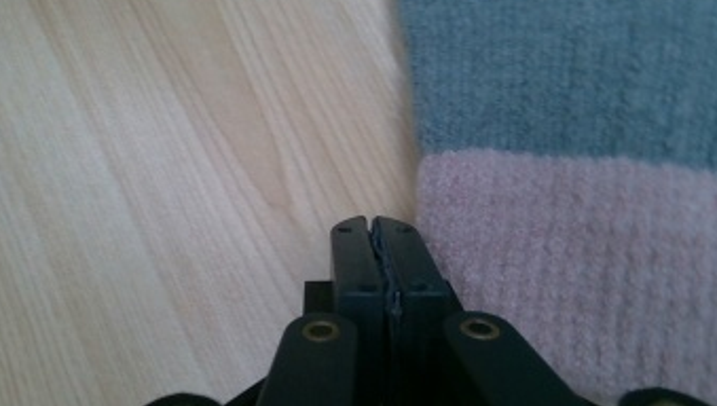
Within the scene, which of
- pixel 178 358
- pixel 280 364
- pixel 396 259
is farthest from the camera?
pixel 178 358

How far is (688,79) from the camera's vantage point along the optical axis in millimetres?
105

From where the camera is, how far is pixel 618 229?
0.305ft

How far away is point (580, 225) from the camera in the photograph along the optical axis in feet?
0.308

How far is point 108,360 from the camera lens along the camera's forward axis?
0.117 meters

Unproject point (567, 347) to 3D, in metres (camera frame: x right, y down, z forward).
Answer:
(0.040, 0.028, 0.090)

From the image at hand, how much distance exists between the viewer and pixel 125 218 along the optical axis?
0.406 ft

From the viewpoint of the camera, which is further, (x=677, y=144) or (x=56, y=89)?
(x=56, y=89)

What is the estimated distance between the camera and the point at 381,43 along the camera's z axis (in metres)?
0.128

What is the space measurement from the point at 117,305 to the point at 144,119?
0.053m

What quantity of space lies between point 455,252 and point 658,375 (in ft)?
0.141

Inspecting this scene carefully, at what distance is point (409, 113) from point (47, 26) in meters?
0.114

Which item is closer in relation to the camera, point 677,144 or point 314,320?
point 314,320

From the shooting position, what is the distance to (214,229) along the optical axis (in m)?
0.121

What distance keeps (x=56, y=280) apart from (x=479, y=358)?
4.59 inches

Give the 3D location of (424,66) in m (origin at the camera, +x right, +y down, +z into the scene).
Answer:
(0.017, -0.036, 0.124)

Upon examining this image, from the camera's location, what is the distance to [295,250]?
4.68 inches

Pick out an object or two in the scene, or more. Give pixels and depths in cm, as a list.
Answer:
- glove [601, 72]: 9.8 cm
